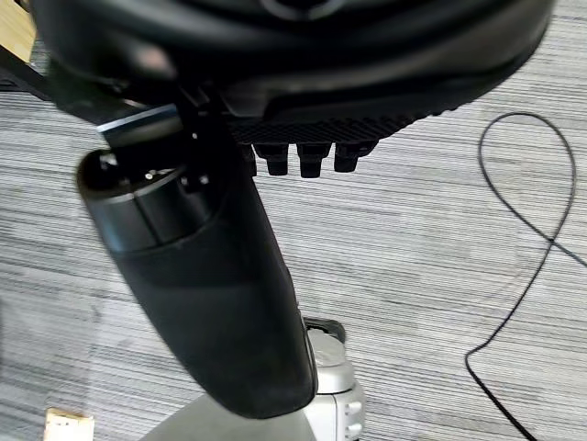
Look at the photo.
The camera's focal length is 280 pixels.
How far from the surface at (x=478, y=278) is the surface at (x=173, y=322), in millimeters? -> 677 mm
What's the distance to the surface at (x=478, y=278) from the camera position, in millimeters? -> 588 mm
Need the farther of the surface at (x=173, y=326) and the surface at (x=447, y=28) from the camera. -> the surface at (x=173, y=326)
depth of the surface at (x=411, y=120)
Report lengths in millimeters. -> 67 mm
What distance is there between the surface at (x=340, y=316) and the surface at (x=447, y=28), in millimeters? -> 606 mm
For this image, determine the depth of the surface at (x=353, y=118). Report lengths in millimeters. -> 64 mm
